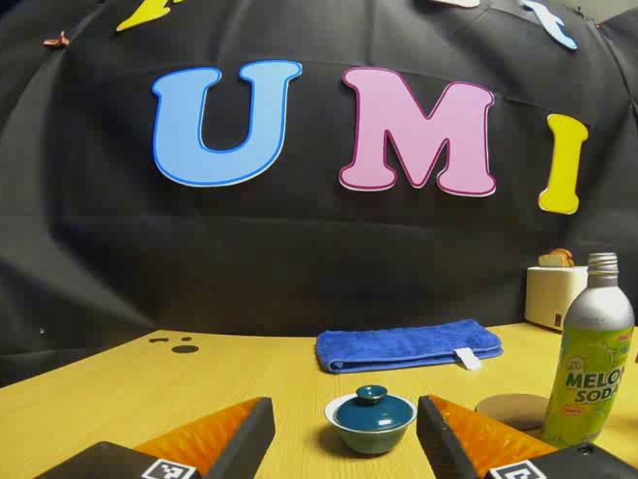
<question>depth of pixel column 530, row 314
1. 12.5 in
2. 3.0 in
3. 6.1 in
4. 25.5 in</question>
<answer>4</answer>
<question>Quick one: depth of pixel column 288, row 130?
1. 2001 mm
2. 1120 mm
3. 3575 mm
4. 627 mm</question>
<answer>4</answer>
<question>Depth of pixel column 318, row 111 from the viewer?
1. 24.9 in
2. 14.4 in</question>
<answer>1</answer>
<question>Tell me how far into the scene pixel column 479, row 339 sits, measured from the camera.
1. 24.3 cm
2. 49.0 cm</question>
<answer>2</answer>
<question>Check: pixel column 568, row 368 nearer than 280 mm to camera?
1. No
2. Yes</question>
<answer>2</answer>
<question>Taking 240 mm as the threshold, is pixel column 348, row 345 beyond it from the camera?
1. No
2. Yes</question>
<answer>2</answer>
